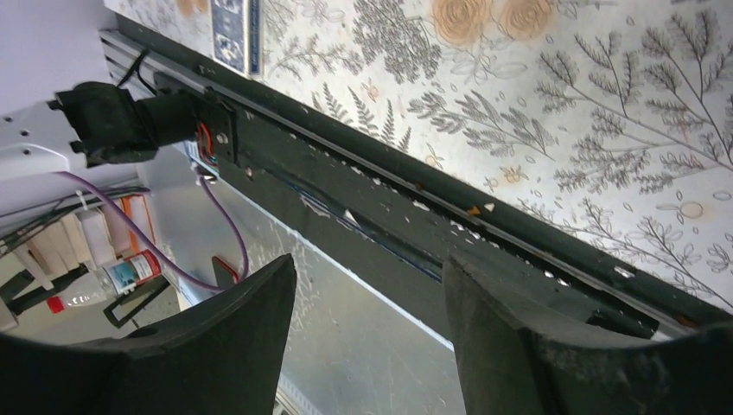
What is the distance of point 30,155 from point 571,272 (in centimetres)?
48.8

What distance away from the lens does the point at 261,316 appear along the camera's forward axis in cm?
10.1

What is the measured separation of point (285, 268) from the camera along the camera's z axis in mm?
128

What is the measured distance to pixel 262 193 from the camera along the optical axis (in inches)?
18.29

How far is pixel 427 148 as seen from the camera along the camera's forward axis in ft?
0.941

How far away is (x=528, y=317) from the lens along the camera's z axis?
7.9 cm

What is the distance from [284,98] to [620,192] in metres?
0.309

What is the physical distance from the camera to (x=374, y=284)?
1.263 ft

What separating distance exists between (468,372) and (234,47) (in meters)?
0.372

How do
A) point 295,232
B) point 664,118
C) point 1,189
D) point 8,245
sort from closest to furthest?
point 664,118
point 295,232
point 1,189
point 8,245

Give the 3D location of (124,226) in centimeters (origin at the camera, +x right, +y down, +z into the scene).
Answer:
(-55.5, 3.4, 83.6)

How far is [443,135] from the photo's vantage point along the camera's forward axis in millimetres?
273

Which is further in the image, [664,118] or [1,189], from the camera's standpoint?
[1,189]

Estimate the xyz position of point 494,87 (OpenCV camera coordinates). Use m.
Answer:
(0.079, -0.079, 0.237)

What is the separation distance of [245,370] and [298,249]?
0.377m

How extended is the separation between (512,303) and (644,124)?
16.5 cm

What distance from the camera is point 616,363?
0.046 meters

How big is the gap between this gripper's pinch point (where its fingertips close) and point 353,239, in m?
0.233

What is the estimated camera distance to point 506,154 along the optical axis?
9.76 inches

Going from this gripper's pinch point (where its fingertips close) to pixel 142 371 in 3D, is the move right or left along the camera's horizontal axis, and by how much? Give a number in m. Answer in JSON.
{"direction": "left", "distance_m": 0.030}

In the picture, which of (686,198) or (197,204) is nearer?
(686,198)

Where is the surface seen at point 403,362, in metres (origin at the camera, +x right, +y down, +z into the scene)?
(0.036, 0.165, 0.407)

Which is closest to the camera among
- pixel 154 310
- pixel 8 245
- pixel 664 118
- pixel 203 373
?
pixel 203 373

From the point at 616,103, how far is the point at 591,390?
0.195 metres

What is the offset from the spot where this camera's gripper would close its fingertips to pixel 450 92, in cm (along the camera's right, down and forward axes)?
(5.7, -10.0, 10.8)

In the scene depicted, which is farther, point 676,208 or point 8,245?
point 8,245

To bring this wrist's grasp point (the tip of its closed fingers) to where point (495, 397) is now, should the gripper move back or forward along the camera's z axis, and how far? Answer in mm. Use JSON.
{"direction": "back", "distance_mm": 65}
